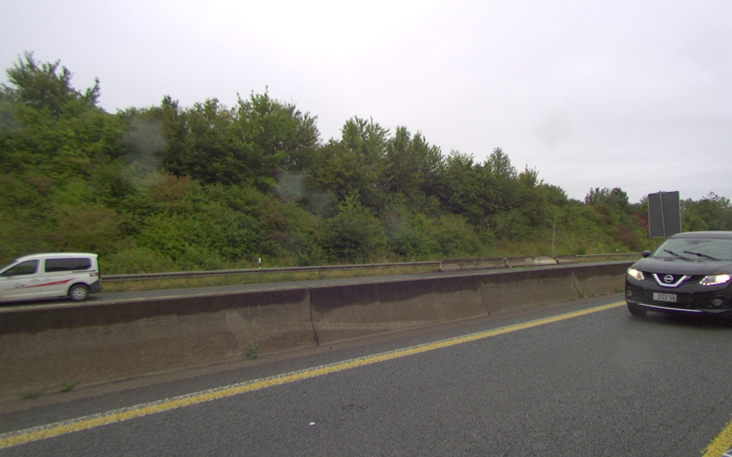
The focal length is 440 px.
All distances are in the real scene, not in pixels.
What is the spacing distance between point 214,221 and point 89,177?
802 cm

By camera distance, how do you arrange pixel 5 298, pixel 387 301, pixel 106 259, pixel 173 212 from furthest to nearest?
1. pixel 173 212
2. pixel 106 259
3. pixel 5 298
4. pixel 387 301

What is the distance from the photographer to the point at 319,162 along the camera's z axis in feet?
126

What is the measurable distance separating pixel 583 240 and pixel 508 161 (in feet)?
55.8

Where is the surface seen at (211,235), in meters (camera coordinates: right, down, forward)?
(-9.52, 0.45, 27.81)

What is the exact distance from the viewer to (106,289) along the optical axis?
799 inches

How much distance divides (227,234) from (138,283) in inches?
290

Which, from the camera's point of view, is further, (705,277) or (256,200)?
(256,200)

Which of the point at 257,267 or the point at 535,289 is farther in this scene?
the point at 257,267

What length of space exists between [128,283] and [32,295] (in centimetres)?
490

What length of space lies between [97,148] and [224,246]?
10064 mm

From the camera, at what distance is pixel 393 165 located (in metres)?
46.1

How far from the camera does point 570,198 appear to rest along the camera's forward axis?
69.9 m

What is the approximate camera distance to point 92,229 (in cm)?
2305

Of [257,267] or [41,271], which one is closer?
[41,271]

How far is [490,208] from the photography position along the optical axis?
5868 centimetres

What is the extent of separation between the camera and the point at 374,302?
23.3 ft

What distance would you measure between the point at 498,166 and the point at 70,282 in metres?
42.0

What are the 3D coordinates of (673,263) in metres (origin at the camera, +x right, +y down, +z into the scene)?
(5.49, 0.61, 7.69)

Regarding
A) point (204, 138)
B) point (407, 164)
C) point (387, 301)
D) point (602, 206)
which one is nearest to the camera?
point (387, 301)

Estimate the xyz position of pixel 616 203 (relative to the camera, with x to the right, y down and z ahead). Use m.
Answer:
(44.98, -4.28, 77.98)

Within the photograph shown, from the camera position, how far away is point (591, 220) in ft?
221

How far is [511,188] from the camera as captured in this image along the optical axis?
5357cm
